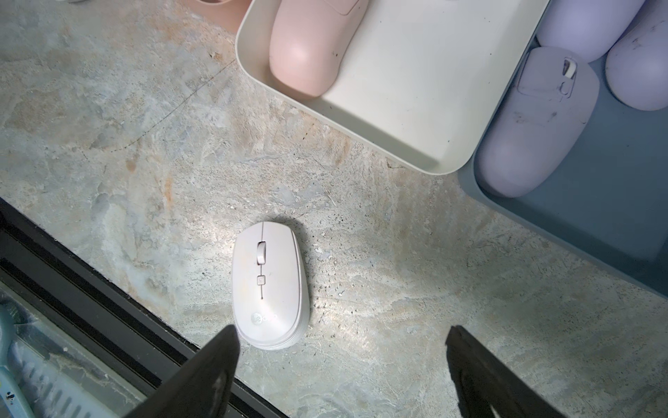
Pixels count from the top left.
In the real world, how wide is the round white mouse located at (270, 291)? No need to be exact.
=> 0.06 m
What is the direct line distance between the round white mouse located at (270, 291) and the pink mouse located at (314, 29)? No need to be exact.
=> 0.19 m
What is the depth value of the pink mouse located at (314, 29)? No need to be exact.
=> 0.18 m
